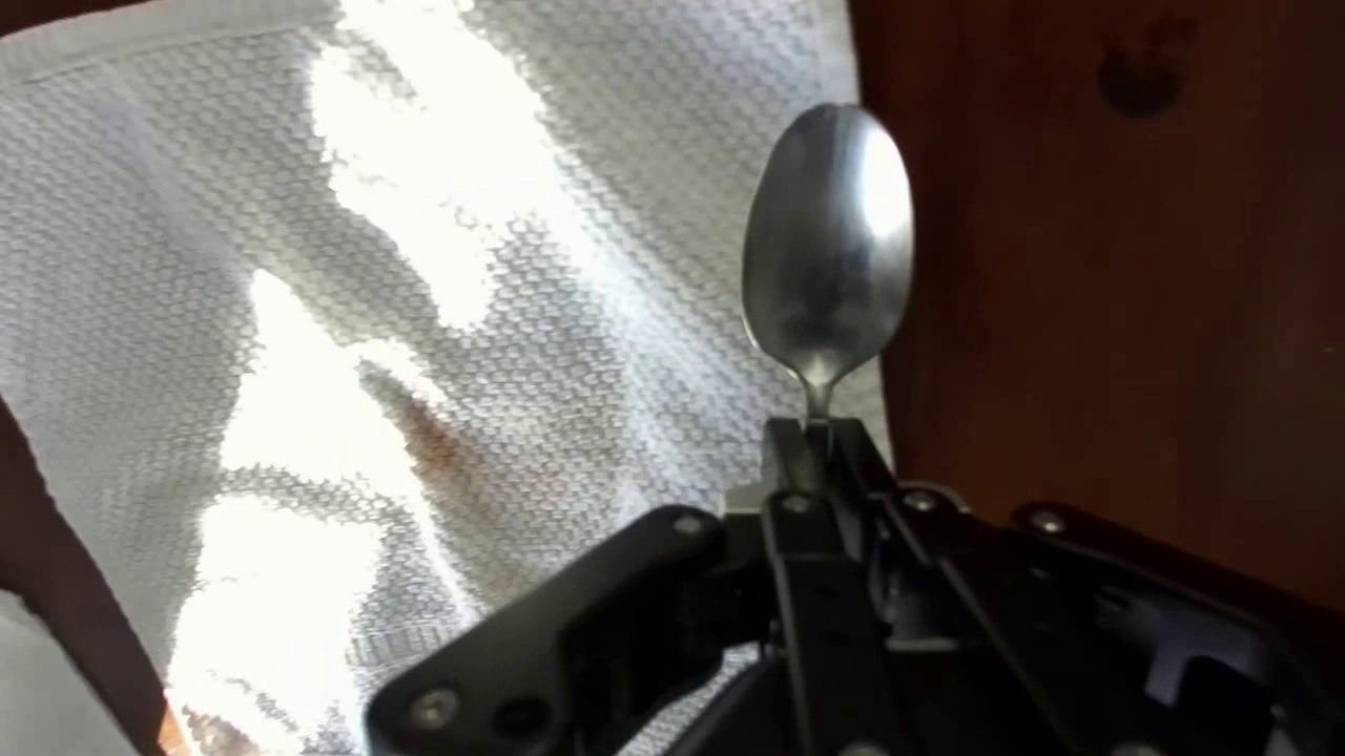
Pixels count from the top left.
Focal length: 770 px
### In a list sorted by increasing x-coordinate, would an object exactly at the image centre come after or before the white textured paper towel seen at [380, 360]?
after

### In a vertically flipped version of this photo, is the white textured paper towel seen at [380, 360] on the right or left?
left

